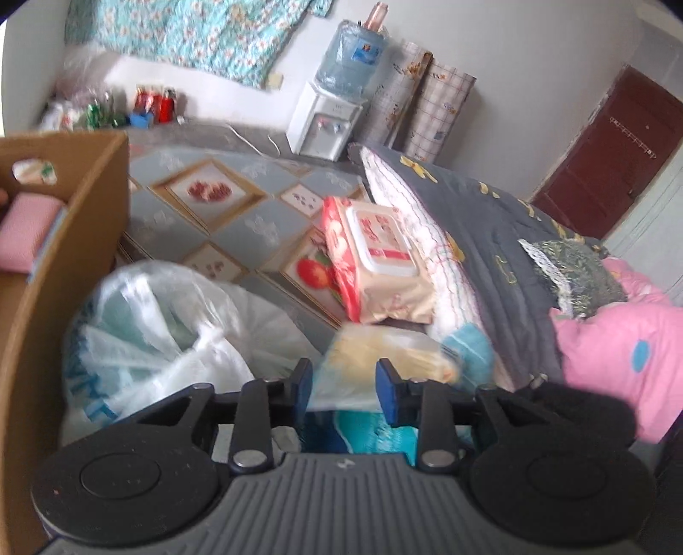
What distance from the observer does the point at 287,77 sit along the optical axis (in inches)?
56.51

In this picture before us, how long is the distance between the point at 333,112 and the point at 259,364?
156.5 centimetres

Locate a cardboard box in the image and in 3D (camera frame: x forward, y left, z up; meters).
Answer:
(86,222), at (0.179, 0.196, 0.052)

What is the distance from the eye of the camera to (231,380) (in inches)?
6.29

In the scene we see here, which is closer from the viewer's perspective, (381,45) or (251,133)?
(381,45)

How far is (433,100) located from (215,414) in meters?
1.896

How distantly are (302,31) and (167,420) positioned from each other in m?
1.801

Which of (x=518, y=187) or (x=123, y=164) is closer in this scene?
(x=123, y=164)

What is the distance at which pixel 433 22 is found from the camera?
125.9 cm

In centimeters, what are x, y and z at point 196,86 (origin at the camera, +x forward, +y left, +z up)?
(132.0, 79.6, 109.8)

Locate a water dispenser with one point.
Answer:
(329, 124)

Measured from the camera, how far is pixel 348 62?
48.88 inches

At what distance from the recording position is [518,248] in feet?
1.990

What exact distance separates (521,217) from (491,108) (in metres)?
1.619

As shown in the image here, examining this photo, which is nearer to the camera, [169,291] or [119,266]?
[169,291]

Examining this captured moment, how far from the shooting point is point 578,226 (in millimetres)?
2140

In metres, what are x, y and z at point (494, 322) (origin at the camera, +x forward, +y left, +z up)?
(0.386, -0.193, -0.041)

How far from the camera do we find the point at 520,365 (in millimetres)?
356

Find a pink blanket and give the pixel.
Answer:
(615, 342)

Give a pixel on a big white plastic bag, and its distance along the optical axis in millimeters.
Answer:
(162, 325), 169 millimeters

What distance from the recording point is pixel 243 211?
41.1 centimetres

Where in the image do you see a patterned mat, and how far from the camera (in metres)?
(231, 205), 0.410 metres

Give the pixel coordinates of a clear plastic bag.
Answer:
(384,354)
